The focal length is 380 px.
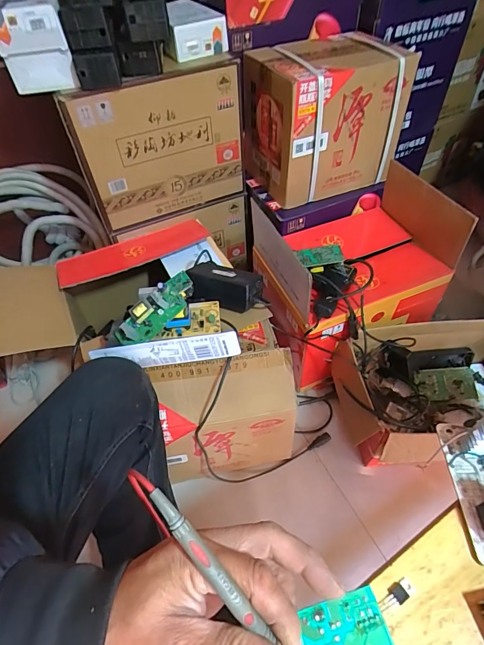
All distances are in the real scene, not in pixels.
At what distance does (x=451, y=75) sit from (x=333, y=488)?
1.210 m

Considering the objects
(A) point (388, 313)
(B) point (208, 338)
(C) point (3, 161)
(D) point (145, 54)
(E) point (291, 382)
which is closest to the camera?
(B) point (208, 338)

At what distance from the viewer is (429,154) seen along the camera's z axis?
4.415ft

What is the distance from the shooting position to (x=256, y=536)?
0.247 meters

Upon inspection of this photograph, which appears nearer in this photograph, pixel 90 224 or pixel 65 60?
pixel 65 60

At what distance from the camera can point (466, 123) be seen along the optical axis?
4.269 ft

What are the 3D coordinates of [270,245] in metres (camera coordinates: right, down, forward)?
(0.065, -0.173, 0.840)

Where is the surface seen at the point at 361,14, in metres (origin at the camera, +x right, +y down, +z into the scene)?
(0.296, -0.762, 0.928)

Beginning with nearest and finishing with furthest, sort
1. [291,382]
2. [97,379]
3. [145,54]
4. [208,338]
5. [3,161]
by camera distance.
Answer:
1. [97,379]
2. [208,338]
3. [291,382]
4. [145,54]
5. [3,161]

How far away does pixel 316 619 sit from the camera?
231 millimetres

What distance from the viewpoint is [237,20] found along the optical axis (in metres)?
0.839

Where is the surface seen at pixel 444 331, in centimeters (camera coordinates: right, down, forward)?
(47.0, 2.0, 87.3)

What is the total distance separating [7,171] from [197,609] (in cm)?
123.6

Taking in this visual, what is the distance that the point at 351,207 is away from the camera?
0.981m

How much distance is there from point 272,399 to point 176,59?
745 millimetres

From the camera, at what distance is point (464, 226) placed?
773 mm

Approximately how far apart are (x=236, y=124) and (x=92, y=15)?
0.347 metres

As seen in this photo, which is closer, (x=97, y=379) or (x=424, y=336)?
(x=97, y=379)

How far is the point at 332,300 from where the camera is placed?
766mm

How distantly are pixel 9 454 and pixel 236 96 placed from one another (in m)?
0.834

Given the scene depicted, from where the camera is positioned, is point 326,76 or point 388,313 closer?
point 326,76

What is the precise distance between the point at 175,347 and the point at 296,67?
2.020 ft

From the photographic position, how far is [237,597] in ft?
0.676
